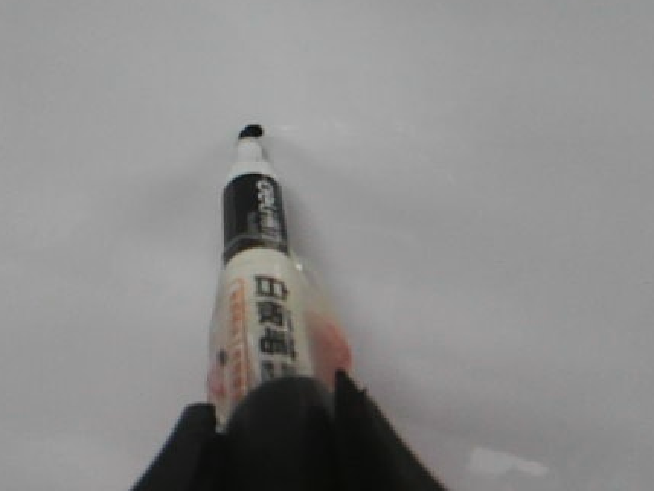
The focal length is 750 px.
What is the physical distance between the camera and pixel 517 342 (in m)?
0.200

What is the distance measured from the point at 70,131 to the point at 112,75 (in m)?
0.023

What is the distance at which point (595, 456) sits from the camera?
0.664ft

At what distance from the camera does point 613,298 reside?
0.191 metres

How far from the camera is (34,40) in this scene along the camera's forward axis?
24.3cm

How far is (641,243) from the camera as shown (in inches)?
7.44

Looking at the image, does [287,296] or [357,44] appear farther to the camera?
[357,44]

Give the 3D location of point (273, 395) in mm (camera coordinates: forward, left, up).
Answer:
(118, 8, -24)

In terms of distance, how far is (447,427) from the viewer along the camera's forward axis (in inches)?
8.48

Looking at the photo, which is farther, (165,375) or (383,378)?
(165,375)

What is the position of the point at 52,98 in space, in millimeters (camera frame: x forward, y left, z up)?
(241, 90, 48)

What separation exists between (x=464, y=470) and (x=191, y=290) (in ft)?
0.318

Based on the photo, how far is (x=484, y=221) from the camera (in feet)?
0.654

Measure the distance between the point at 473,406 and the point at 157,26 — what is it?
5.78 inches

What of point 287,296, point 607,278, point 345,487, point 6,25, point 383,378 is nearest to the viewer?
point 345,487

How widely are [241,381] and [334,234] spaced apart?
78mm

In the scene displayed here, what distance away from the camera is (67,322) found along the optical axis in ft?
0.829
